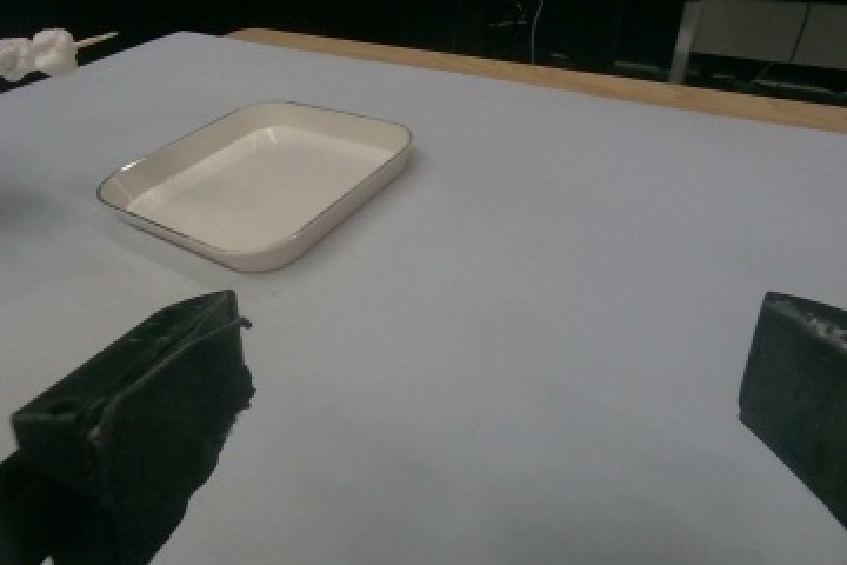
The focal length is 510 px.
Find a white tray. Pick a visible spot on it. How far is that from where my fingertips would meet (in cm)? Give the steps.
Where the fingertips would meet: at (479, 312), depth ≈ 11.2 cm
White tray: at (248, 189), depth ≈ 31.9 cm
Ahead = object depth - fingertip depth = 31.9 - 11.2 = 20.7 cm
Right of the fingertips ≈ -12.8 cm
Down from the fingertips ≈ -6.4 cm
Total distance = sqrt(ahead^2 + right^2 + down^2) = sqrt(20.7^2 + (-12.8)^2 + (-6.4)^2) = 25.2 cm
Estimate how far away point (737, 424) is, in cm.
17.8
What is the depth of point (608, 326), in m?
0.22
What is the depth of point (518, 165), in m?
0.32
